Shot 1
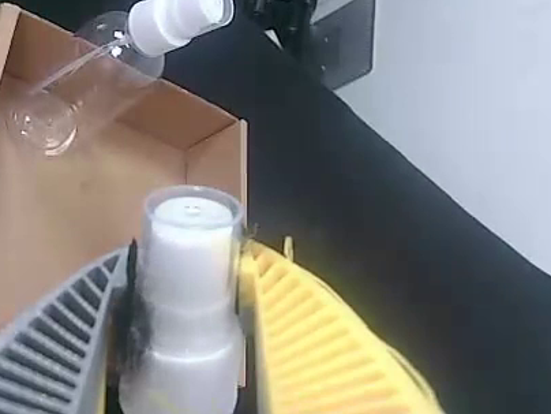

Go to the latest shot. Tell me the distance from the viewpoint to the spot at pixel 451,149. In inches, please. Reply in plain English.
The spot at pixel 451,149 lies at roughly 46 in from the camera.

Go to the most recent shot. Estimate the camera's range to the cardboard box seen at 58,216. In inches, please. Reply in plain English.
As far as I can tell, the cardboard box seen at 58,216 is 13 in from the camera.

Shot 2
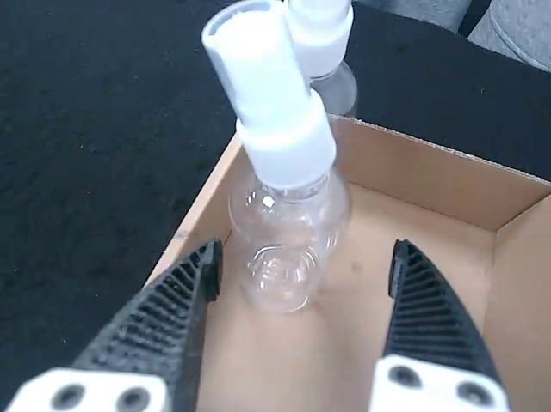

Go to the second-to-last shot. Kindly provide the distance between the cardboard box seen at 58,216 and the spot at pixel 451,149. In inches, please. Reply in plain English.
distance from the cardboard box seen at 58,216 to the spot at pixel 451,149 is roughly 37 in

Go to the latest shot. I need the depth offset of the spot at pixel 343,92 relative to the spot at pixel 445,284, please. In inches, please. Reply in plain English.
Along the optical axis, the spot at pixel 343,92 lies beyond the spot at pixel 445,284 by 2 in.

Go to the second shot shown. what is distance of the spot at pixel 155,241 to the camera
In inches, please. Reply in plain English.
Along the camera's viewing axis, the spot at pixel 155,241 is 9 in out.

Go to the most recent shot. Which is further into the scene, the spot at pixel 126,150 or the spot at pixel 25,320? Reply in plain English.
Comparing the spot at pixel 25,320 and the spot at pixel 126,150, the more distant object is the spot at pixel 126,150.

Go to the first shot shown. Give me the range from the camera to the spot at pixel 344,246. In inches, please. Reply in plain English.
The photo places the spot at pixel 344,246 at a depth of 19 in.

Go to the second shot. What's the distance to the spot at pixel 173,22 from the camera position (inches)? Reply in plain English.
Looking through the camera, the spot at pixel 173,22 is about 12 in away.

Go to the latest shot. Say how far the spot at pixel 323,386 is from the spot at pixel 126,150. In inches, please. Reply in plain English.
Straight-line distance, the spot at pixel 323,386 to the spot at pixel 126,150: 7 in.

